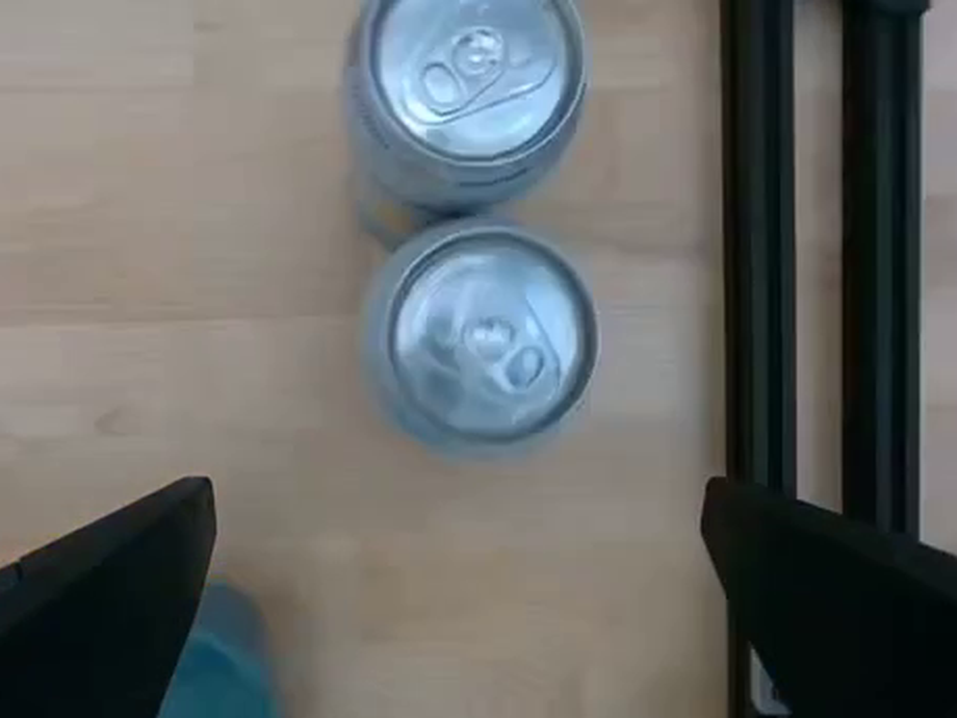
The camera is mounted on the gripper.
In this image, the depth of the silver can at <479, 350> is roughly 6.6 inches.
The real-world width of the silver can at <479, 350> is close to 2.3 inches.
